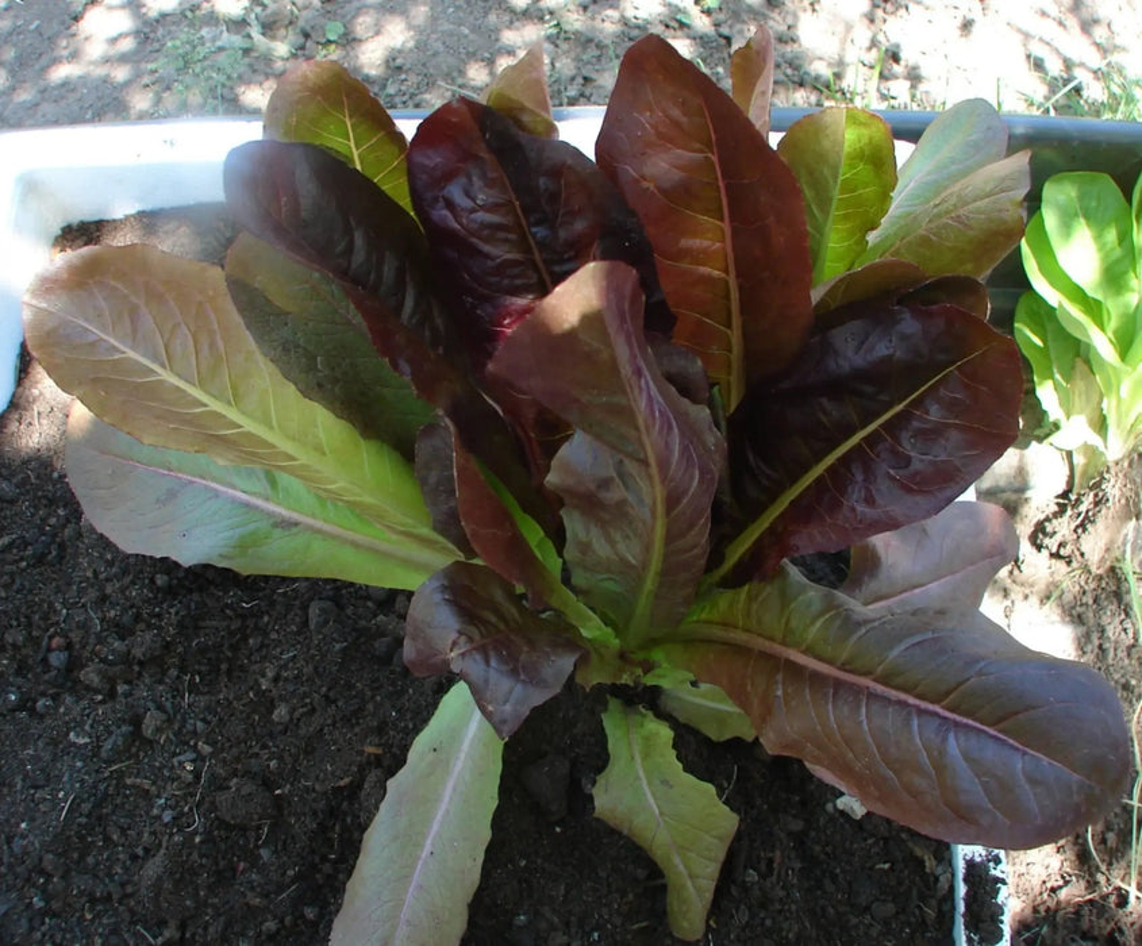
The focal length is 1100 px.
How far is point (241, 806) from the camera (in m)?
0.386
